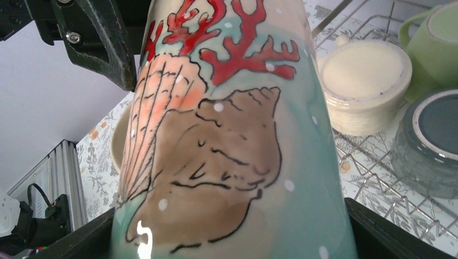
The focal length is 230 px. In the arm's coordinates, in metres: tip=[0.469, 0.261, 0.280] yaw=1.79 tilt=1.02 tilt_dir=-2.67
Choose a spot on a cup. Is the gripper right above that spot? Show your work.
Cup: at (229, 192)
Spot straight below the gripper: (234, 214)
Offset right in the image ≈ 0.015 m (measured in the arm's xy plane; from this camera angle, the point appears left of the landing spot)
Offset up in the image ≈ -0.001 m
Image right, in the arm's axes = (cos(yaw), sin(yaw)) = (cos(1.79), sin(1.79)) = (-0.217, 0.976)
Image up, in the arm's axes = (-sin(yaw), cos(yaw)) = (-0.976, -0.217)
Move = offset right × image right + offset up × image up = 0.015 × (-0.217, 0.976) + (-0.001) × (-0.976, -0.217) = (-0.002, 0.015) m
Target = tip + move = (0.469, 0.261) + (-0.002, 0.015) = (0.467, 0.276) m
Distance to move = √((-0.002)² + 0.015²) = 0.015 m
Lined up (within 0.02 m)? 0.015 < 0.02, so yes
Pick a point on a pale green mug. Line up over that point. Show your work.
Pale green mug: at (431, 46)
Spot straight below the gripper: (234, 214)
Offset right in the image ≈ 0.158 m
Offset up in the image ≈ 0.172 m
Image right, in the arm's axes = (cos(yaw), sin(yaw)) = (cos(1.79), sin(1.79)) = (-0.217, 0.976)
Image up, in the arm's axes = (-sin(yaw), cos(yaw)) = (-0.976, -0.217)
Move = offset right × image right + offset up × image up = 0.158 × (-0.217, 0.976) + 0.172 × (-0.976, -0.217) = (-0.202, 0.117) m
Target = tip + move = (0.469, 0.261) + (-0.202, 0.117) = (0.267, 0.378) m
Distance to move = √((-0.202)² + 0.117²) = 0.233 m
Lined up to begin with (within 0.02 m)? 0.233 ≥ 0.02, so no
